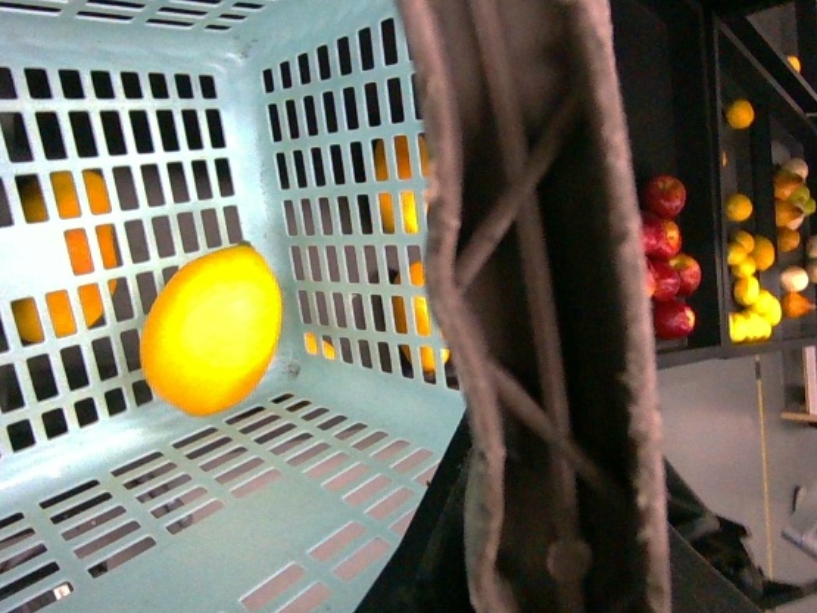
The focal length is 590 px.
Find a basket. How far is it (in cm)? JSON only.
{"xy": [164, 506], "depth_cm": 26.4}
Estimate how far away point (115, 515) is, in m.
0.26
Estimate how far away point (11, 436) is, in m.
0.27
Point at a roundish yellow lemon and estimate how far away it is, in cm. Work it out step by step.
Location: (211, 329)
Opposite edges: (167, 403), (261, 255)
Apparent size = sqrt((261 - 167)**2 + (403 - 255)**2) = 175 px
Actual size ~ 8.4 cm
Depth = focal length * actual size / apparent size = 590 * 8.4 / 175 = 28.3 cm
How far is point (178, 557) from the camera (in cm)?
23.4
